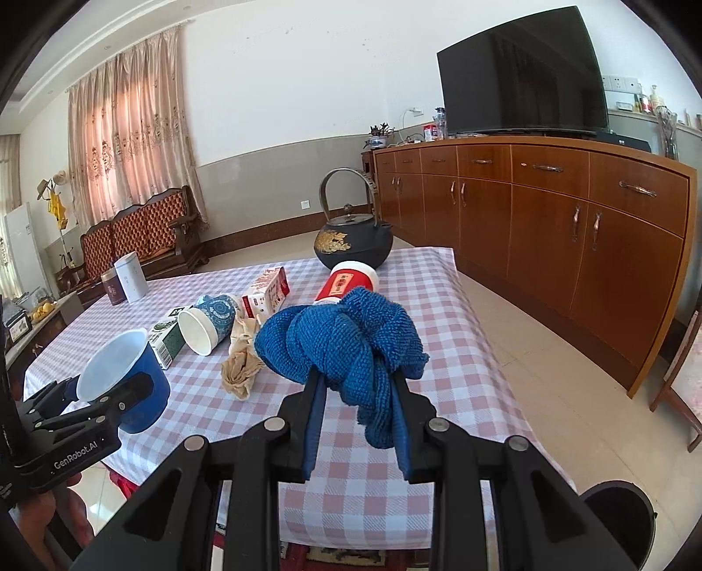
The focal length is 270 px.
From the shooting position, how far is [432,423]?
0.238 feet

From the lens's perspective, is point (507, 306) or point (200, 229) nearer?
point (507, 306)

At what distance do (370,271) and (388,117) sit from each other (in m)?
2.837

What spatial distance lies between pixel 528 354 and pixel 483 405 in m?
0.832

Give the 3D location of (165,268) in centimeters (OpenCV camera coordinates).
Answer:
(-157.5, -29.0, 183.2)

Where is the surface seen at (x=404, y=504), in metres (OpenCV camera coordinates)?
(0.034, 0.136, 0.142)

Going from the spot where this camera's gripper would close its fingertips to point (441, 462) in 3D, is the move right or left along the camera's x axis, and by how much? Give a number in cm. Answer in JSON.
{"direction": "right", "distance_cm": 2.2}

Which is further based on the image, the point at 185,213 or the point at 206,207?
the point at 206,207

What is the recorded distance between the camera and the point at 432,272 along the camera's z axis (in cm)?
45.1

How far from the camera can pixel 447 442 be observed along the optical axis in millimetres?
65

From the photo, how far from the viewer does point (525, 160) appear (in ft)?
2.587

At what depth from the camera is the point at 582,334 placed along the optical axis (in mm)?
745

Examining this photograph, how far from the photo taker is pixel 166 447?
0.191 meters

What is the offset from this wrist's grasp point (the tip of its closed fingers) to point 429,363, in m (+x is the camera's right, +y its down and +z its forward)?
(0.077, 0.025, 0.136)

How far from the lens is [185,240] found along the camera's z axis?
194.5 cm

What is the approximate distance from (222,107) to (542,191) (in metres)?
2.819

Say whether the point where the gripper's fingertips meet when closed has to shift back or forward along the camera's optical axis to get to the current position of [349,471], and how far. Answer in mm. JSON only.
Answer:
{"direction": "forward", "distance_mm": 43}

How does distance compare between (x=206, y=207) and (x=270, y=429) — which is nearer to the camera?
(x=270, y=429)

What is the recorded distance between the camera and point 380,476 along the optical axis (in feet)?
0.544

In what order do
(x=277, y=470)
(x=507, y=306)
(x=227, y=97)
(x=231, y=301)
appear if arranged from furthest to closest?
(x=227, y=97), (x=507, y=306), (x=231, y=301), (x=277, y=470)

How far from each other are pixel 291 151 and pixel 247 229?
925 millimetres

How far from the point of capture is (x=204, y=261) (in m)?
2.344

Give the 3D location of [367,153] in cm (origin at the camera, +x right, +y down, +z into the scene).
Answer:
(13.0, -142.7, 230.4)

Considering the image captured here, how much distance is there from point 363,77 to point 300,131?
3.129 feet

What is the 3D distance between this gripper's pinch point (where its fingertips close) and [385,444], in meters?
0.038

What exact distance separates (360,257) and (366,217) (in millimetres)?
86

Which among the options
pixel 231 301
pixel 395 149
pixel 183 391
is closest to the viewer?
pixel 183 391
